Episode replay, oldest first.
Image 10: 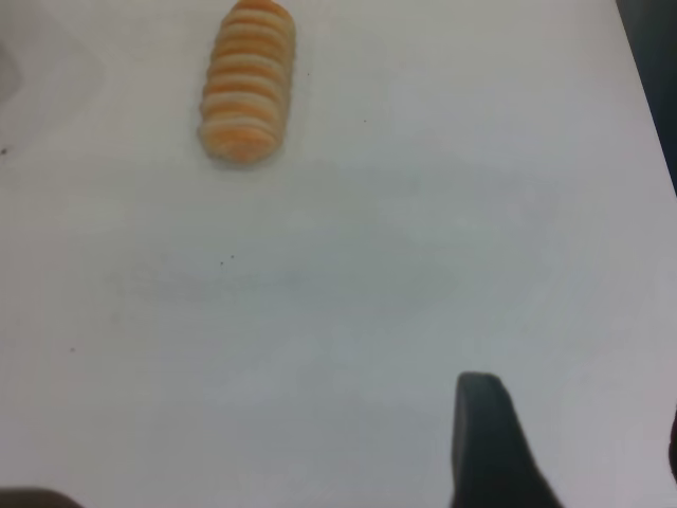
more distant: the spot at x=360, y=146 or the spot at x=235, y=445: The spot at x=360, y=146.
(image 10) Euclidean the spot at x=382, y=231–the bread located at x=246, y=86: 5.7 inches.
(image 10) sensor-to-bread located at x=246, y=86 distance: 18.4 inches.
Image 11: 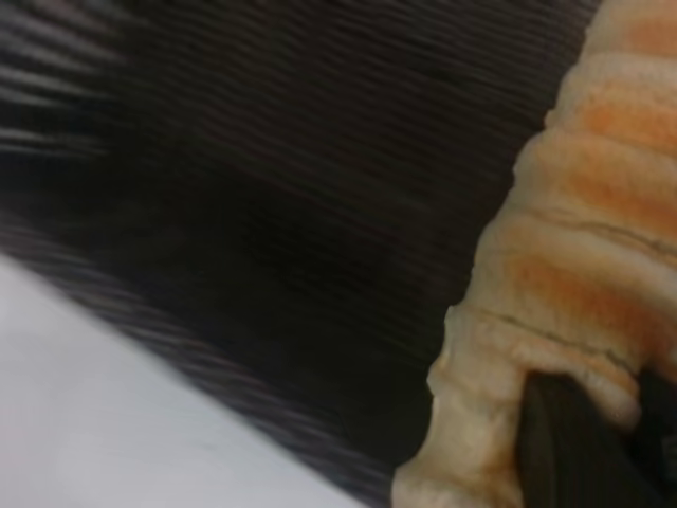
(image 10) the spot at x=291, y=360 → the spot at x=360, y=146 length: 7.0 inches.
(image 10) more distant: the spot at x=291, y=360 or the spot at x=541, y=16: The spot at x=541, y=16.
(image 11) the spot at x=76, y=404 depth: 13.1 inches.
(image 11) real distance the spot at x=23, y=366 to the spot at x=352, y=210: 7.6 inches.
